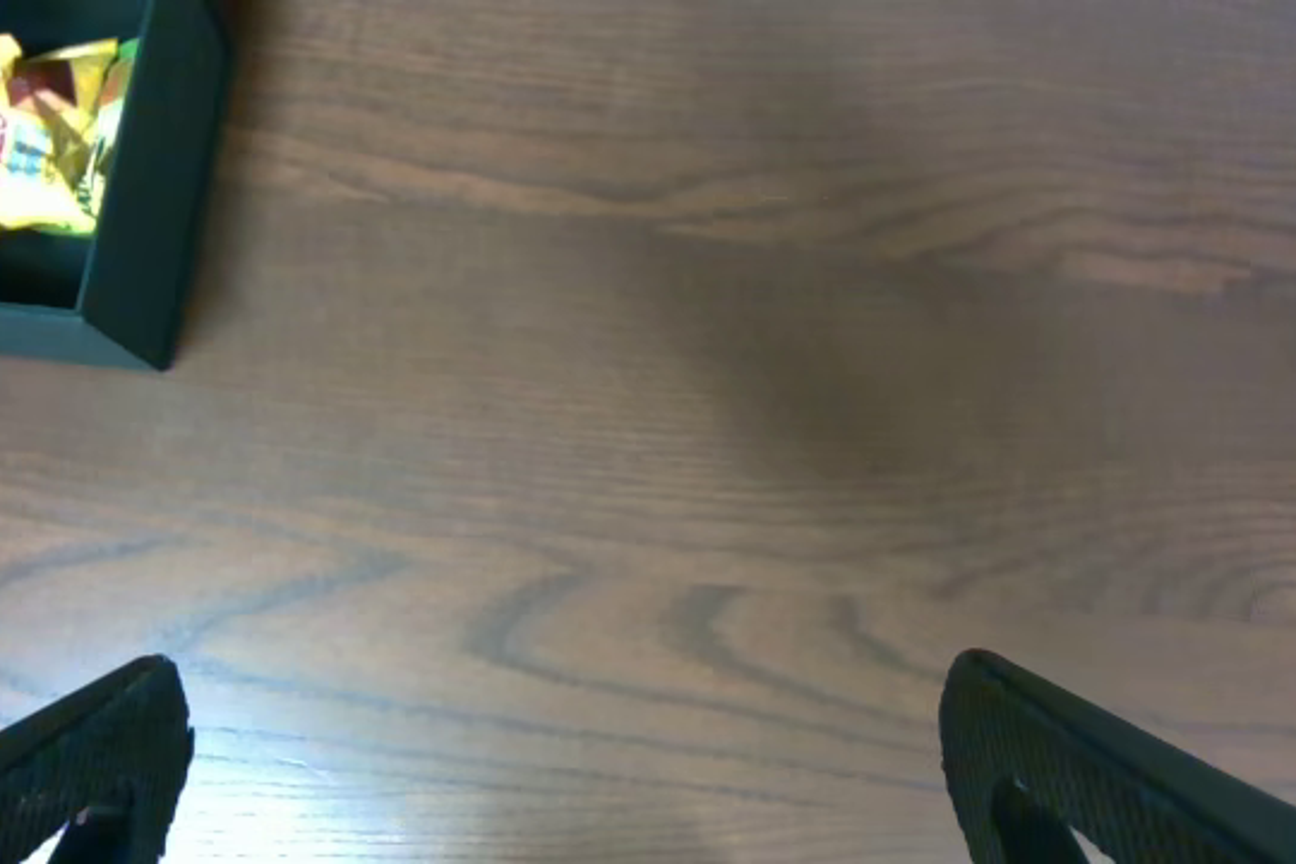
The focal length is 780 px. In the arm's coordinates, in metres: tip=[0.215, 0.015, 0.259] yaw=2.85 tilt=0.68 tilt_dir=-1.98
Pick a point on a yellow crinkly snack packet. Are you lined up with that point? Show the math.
Yellow crinkly snack packet: pixel (34, 157)
Going straight down, the gripper lands at: (498, 649)
Offset right in the image: about -0.213 m
Offset up in the image: about 0.210 m
Image right, in the arm's axes = (cos(yaw), sin(yaw)) = (cos(2.85), sin(2.85)) = (-0.958, 0.287)
Image up, in the arm's axes = (-sin(yaw), cos(yaw)) = (-0.287, -0.958)
Move = offset right * image right + offset up * image up = -0.213 * (-0.958, 0.287) + 0.210 * (-0.287, -0.958) = (0.144, -0.262) m
New position = tip + move = (0.215, 0.015) + (0.144, -0.262) = (0.359, -0.247) m
Distance to move = sqrt(0.144^2 + (-0.262)^2) = 0.299 m
Lined up (within 0.02 m)? 0.299 >= 0.02, so no
